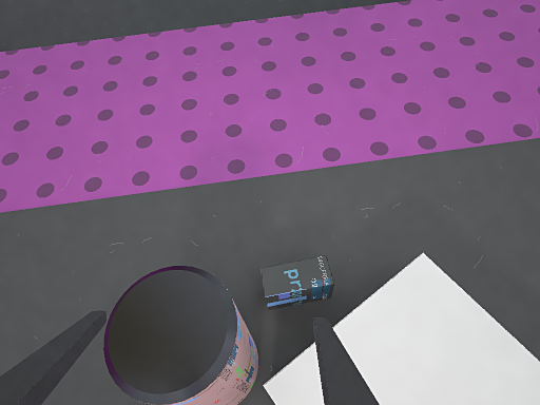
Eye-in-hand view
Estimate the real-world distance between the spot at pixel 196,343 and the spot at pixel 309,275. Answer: approximately 12.1cm
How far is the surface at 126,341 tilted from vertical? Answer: approximately 90°
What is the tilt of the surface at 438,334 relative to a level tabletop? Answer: approximately 0°
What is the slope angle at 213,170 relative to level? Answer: approximately 0°
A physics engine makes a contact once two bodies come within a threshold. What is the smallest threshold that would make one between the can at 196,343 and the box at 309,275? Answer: approximately 2.3cm
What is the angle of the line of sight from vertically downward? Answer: approximately 32°
